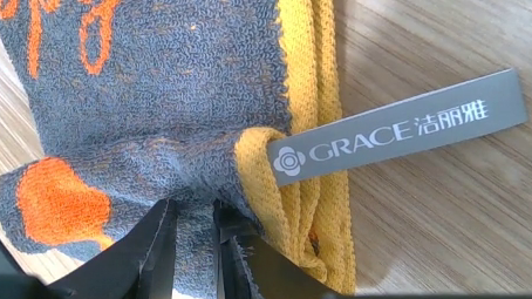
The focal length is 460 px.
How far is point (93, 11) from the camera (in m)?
0.153
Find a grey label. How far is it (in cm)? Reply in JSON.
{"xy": [479, 107], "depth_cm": 9.7}
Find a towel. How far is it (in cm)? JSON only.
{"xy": [159, 4], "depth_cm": 13.7}
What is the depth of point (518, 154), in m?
0.098
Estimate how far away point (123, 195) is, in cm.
15.4
